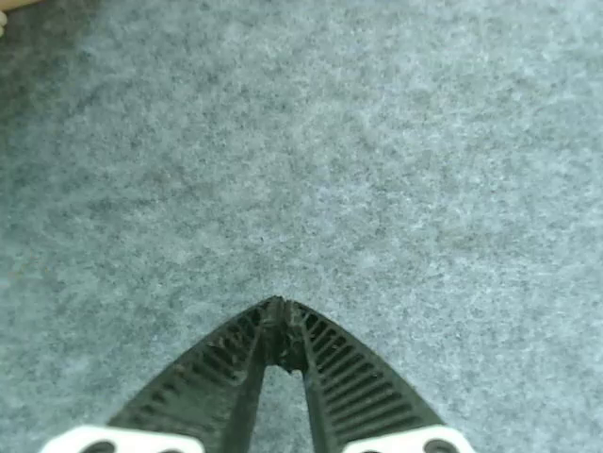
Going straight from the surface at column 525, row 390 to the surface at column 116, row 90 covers 16.9 centimeters.
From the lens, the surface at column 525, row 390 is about 13.3 centimeters away.
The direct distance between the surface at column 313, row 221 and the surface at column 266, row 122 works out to 3.9 centimeters.
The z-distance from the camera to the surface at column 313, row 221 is 14.3 centimeters.
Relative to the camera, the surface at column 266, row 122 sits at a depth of 14.8 centimeters.
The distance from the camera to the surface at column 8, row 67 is 15.3 centimeters.
